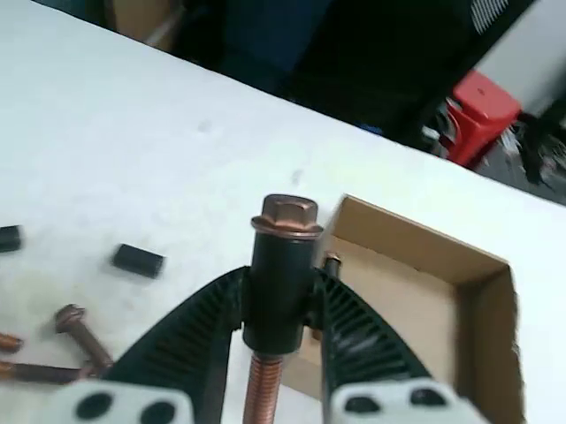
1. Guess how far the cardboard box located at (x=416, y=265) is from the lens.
35.6 centimeters
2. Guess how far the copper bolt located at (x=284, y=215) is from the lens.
11.0 centimeters
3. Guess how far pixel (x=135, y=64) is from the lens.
45.3 centimeters
